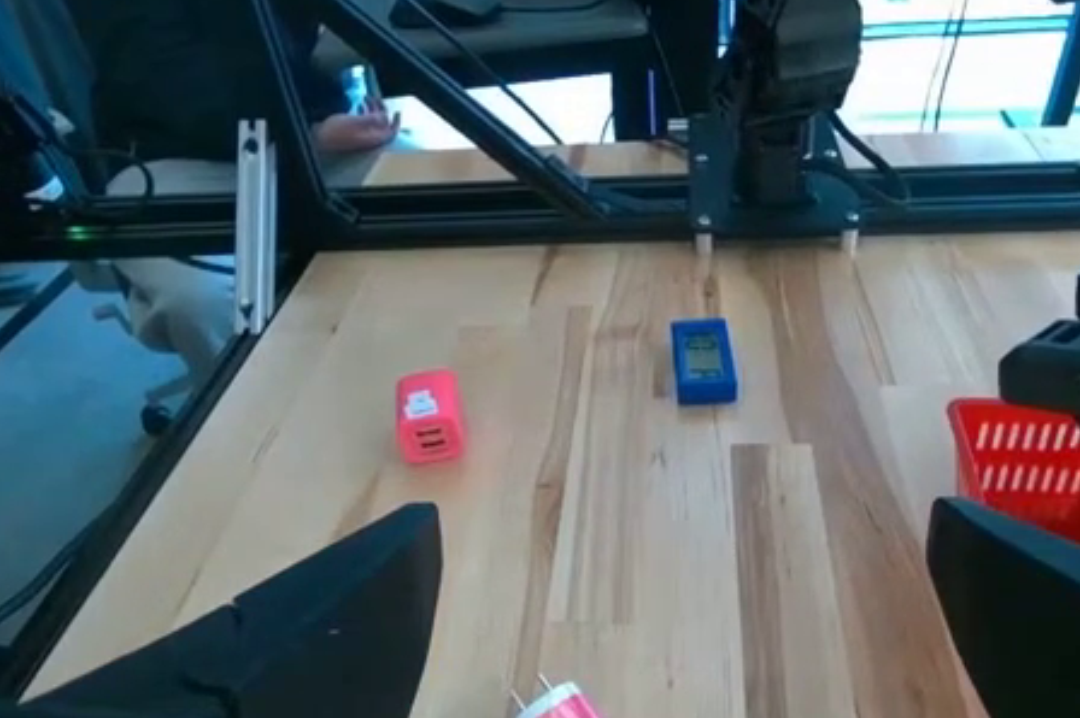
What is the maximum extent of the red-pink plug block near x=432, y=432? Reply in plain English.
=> Maybe 5.2 centimetres.
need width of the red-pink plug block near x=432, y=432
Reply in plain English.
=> Probably around 3.5 centimetres.
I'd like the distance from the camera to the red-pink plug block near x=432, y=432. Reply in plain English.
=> About 42.6 centimetres from the camera.
